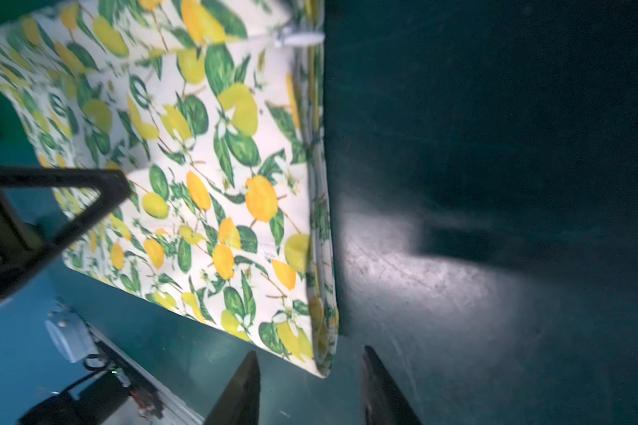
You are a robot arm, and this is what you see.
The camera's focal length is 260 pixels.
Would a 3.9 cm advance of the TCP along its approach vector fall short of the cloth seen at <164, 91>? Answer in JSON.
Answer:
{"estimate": true}
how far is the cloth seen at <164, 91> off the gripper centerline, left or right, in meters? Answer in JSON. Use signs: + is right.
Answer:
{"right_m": -0.075}
